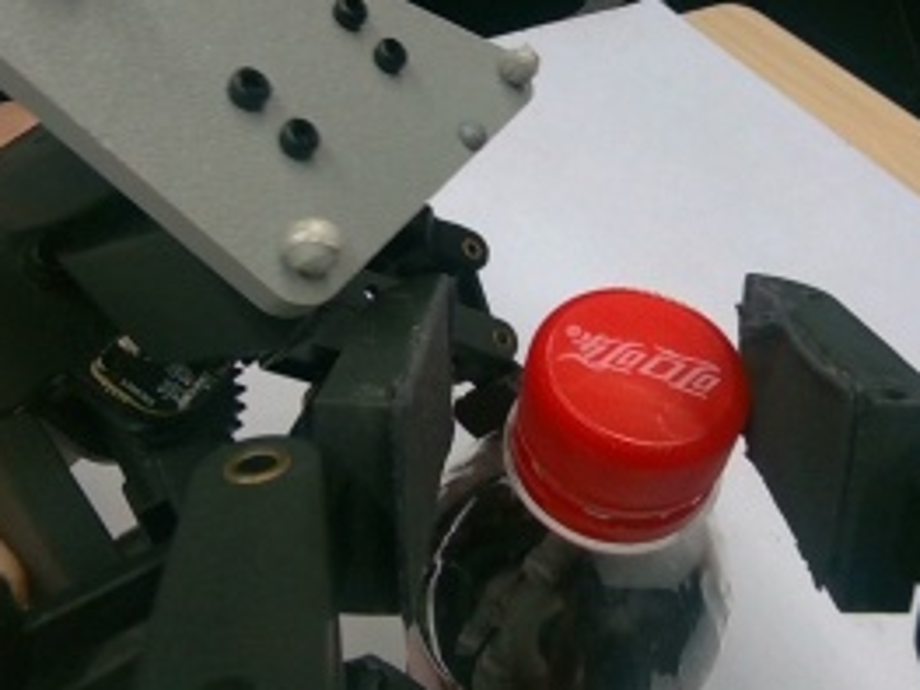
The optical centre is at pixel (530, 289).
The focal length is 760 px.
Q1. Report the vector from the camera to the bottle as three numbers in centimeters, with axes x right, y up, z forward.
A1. (0.7, -4.6, 11.6)

